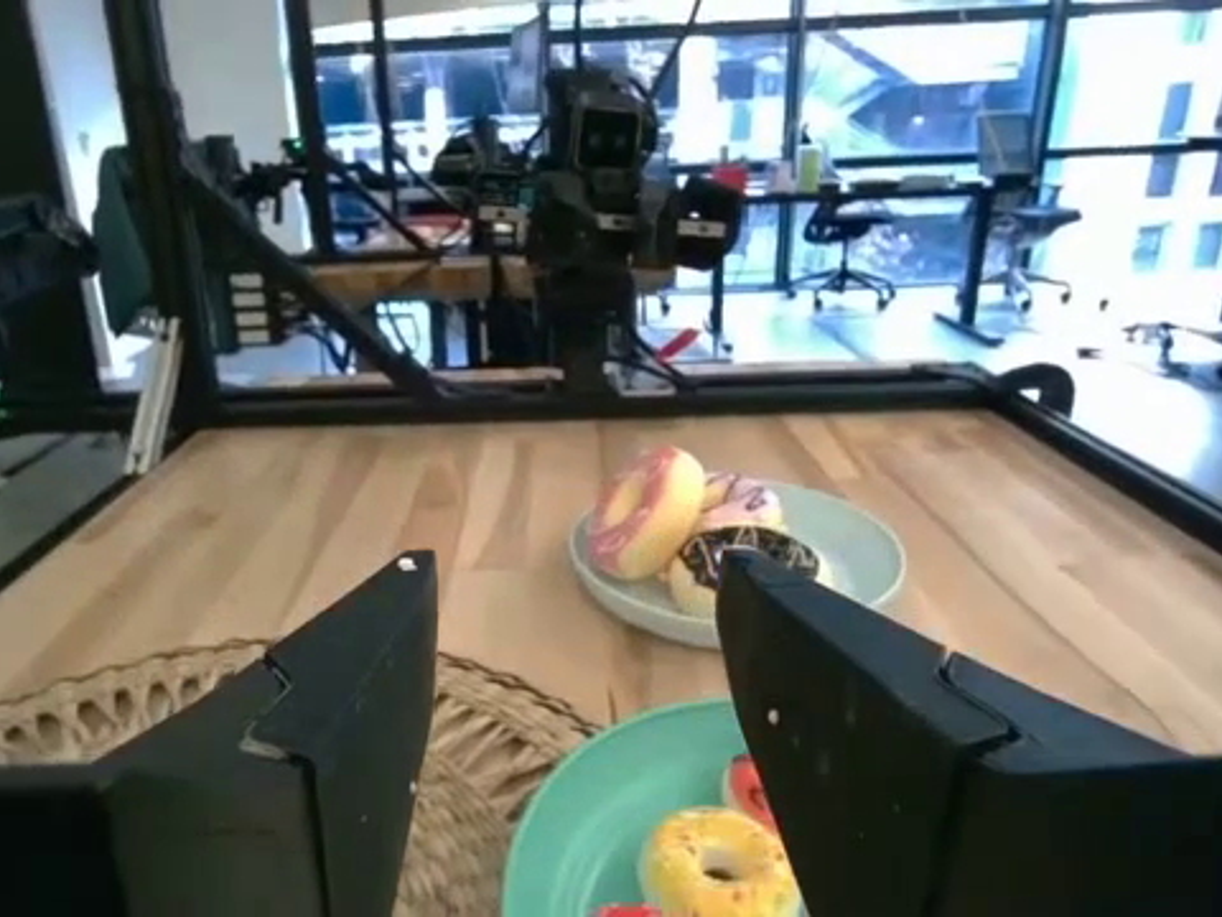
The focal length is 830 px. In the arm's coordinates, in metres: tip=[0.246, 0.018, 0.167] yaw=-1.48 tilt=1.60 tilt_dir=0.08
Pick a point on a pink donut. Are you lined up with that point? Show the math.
Pink donut: pixel (647, 510)
Going straight down, the gripper lands: below the image
Gap right in the image: about 0.052 m
Gap up in the image: about 0.322 m
Image right, in the arm's axes = (cos(yaw), sin(yaw)) = (cos(-1.48), sin(-1.48)) = (0.091, -0.996)
Image up, in the arm's axes = (-sin(yaw), cos(yaw)) = (0.996, 0.091)
Move = gap right * image right + gap up * image up = 0.052 * (0.091, -0.996) + 0.322 * (0.996, 0.091) = (0.325, -0.022) m
Target = tip + move = (0.246, 0.018) + (0.325, -0.022) = (0.571, -0.004) m
Distance to move = sqrt(0.325^2 + (-0.022)^2) = 0.326 m
Lined up (within 0.02 m)? 0.326 >= 0.02, so no
